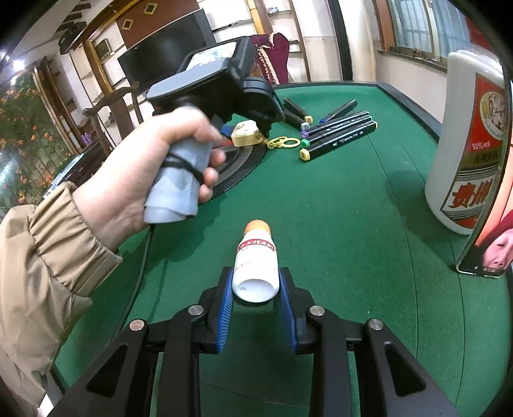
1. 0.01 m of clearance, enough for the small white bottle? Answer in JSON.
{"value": false}
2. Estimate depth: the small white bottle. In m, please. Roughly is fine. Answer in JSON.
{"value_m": 0.11}
